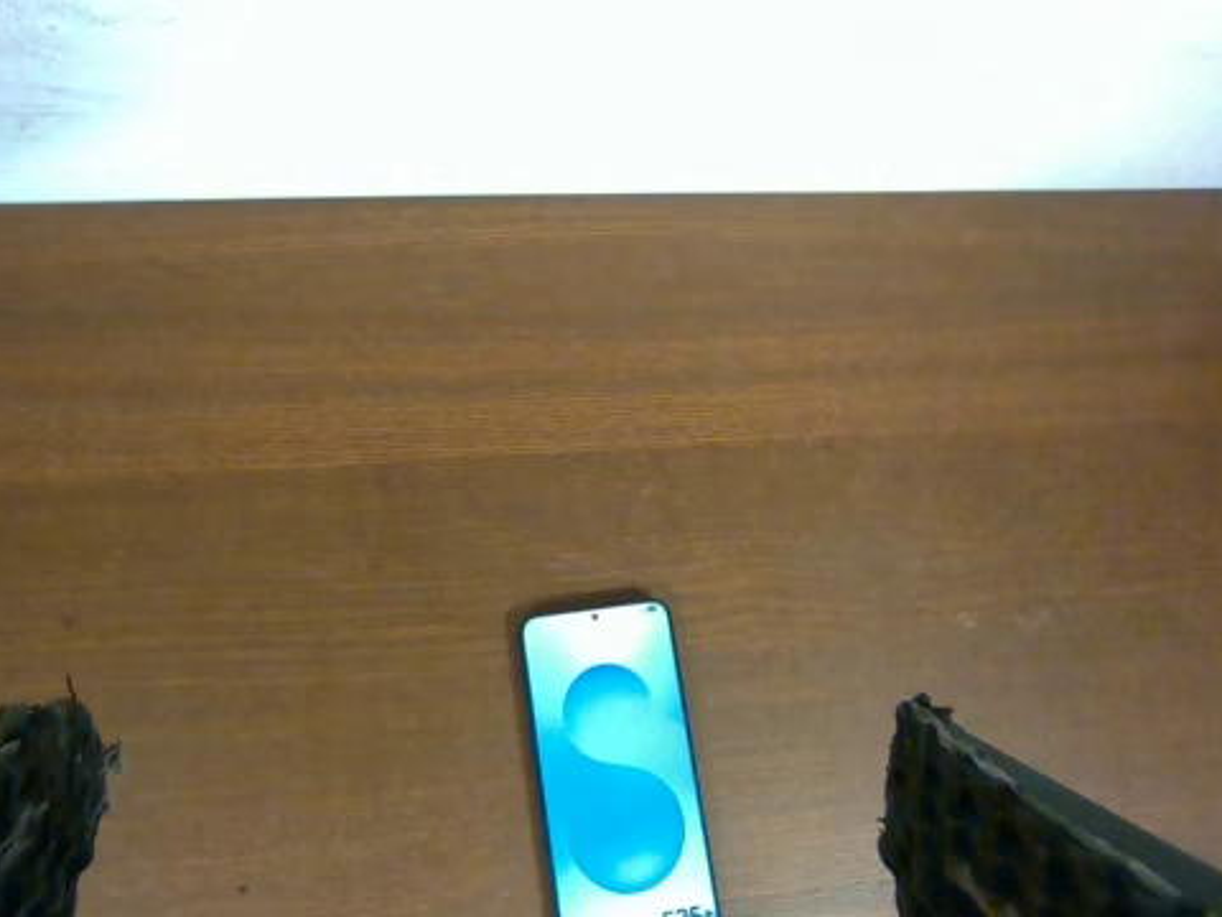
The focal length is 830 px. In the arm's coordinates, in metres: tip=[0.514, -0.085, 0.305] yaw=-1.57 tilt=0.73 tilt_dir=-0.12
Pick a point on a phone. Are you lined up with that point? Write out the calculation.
Phone: at (625, 826)
Going straight down, the gripper lands at: (439, 701)
Offset right in the picture: about 0.089 m
Offset up in the picture: about -0.056 m
Picture right, in the arm's axes = (cos(yaw), sin(yaw)) = (cos(-1.57), sin(-1.57)) = (0.001, -1.000)
Picture up, in the arm's axes = (-sin(yaw), cos(yaw)) = (1.000, 0.001)
Move = offset right * picture right + offset up * picture up = 0.089 * (0.001, -1.000) + (-0.056) * (1.000, 0.001) = (-0.056, -0.089) m
Target = tip + move = (0.514, -0.085) + (-0.056, -0.089) = (0.458, -0.174) m
Length of the move = sqrt((-0.056)^2 + (-0.089)^2) = 0.105 m
Lined up (within 0.02 m)? 0.105 >= 0.02, so no
